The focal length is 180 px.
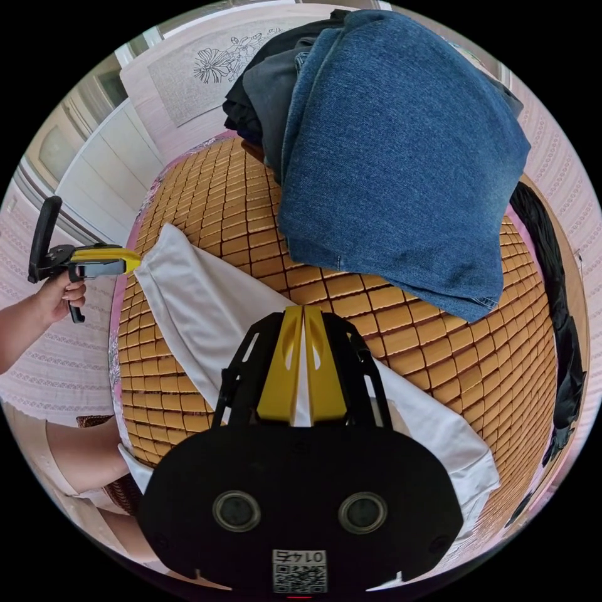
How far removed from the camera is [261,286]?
17.8 cm

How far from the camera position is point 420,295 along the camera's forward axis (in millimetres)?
160
